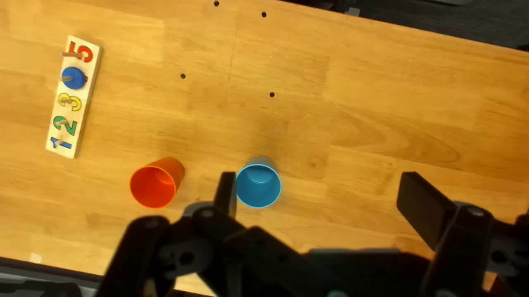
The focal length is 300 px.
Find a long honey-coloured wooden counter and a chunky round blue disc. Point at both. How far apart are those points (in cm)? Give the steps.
Long honey-coloured wooden counter: pixel (372, 90), depth ≈ 52.4 cm
Chunky round blue disc: pixel (76, 81), depth ≈ 53.3 cm
Offset in the image plane ≈ 51.6 cm
Depth offset = 53.3 - 52.4 = 0.9 cm
Straight-line distance = sqrt(offset in the image plane^2 + depth offset^2) = sqrt(51.6^2 + 0.9^2) = 51.6 cm
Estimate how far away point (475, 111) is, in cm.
52.3
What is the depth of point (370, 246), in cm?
59.9
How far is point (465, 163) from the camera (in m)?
0.547
